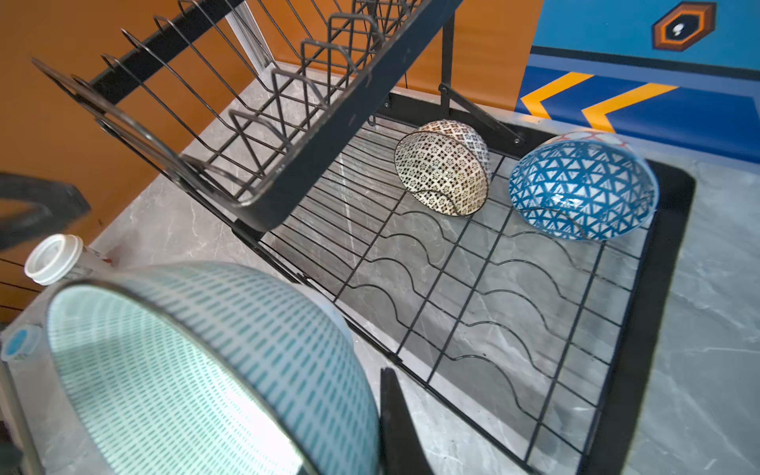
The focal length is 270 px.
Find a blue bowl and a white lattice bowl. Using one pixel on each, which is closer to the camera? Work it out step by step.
Blue bowl: pixel (584, 190), depth ≈ 29.5 cm
White lattice bowl: pixel (441, 160), depth ≈ 34.8 cm
Depths: 29.5 < 34.8
Closer to the camera: blue bowl
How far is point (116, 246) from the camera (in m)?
0.479
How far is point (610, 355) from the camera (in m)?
0.251
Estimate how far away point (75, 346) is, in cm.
8.6
